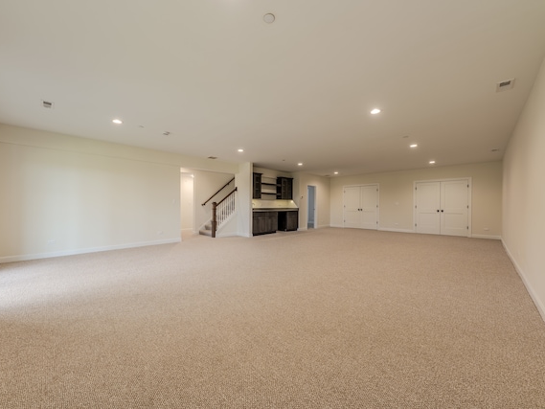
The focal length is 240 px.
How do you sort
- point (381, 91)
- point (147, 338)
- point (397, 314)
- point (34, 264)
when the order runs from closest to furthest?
point (147, 338)
point (397, 314)
point (381, 91)
point (34, 264)

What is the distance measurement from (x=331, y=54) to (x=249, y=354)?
287 cm

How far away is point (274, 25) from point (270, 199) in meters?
8.29

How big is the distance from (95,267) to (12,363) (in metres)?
2.86

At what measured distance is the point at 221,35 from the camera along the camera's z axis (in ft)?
7.05

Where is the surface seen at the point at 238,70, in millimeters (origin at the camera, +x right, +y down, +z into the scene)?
(-404, -1532, 2708)

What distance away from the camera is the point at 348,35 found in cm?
219

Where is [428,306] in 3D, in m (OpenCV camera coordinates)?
(1.80, 1.18, 2.86)

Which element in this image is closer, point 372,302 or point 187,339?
point 187,339

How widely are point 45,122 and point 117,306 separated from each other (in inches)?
160

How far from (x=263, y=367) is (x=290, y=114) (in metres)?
3.57

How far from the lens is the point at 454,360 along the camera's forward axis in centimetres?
186

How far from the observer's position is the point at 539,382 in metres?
1.66

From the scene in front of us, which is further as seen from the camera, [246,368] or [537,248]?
[537,248]

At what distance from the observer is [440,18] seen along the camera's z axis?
6.57 ft

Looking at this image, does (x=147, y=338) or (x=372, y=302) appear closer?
(x=147, y=338)

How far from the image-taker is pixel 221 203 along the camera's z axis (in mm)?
8999

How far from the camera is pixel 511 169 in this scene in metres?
5.40

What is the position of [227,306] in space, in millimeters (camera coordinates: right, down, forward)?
(-527, 1166, 2713)

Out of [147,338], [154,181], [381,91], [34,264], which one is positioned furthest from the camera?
[154,181]

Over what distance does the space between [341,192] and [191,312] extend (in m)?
10.7

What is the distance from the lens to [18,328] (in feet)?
7.01

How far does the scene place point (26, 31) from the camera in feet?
6.60
